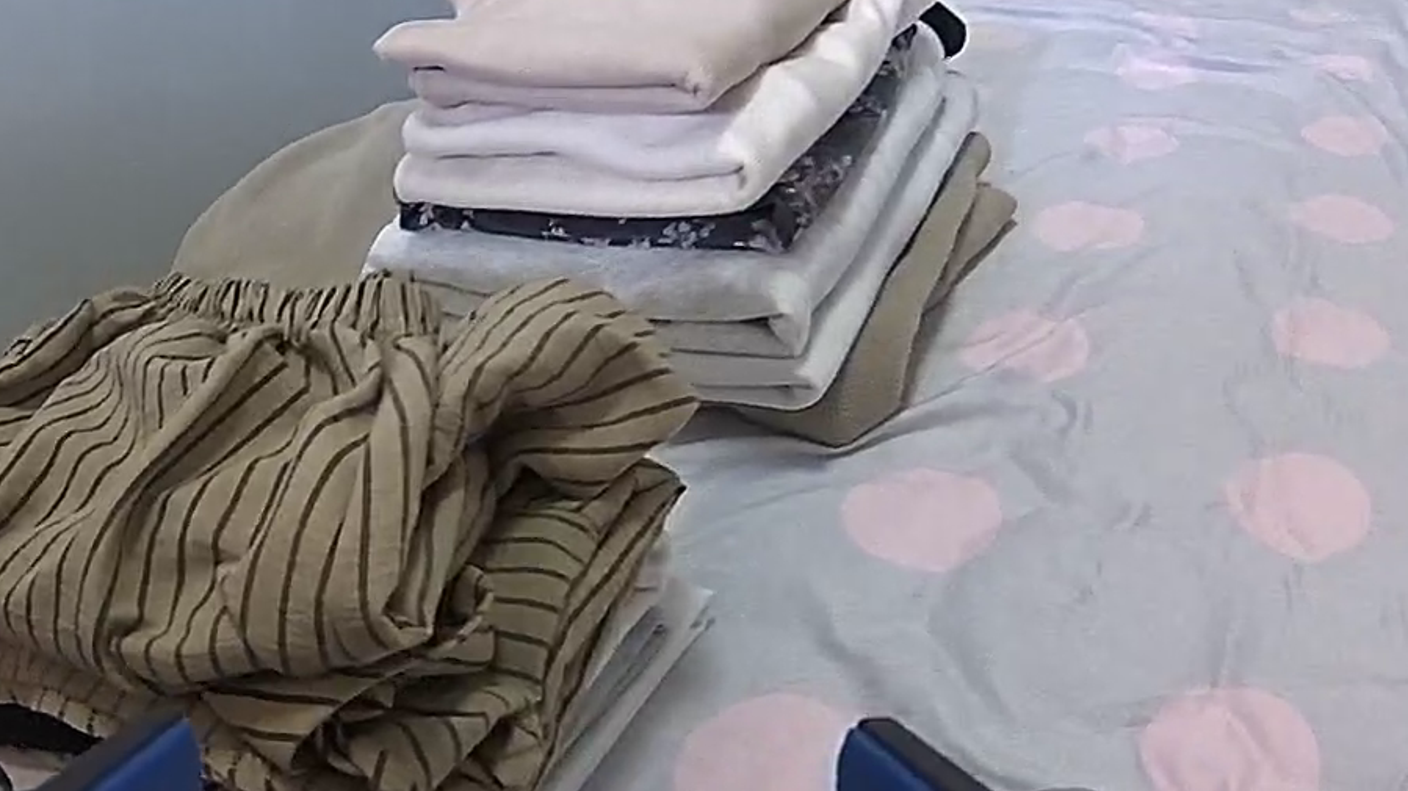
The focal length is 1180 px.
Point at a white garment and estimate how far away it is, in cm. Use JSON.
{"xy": [478, 157], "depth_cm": 57.3}
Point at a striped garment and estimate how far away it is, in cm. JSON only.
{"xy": [348, 523], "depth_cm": 32.6}
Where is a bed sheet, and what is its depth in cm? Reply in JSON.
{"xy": [1357, 425], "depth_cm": 49.0}
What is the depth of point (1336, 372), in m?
0.522
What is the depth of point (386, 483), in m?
0.337
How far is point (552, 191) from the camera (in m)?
0.557
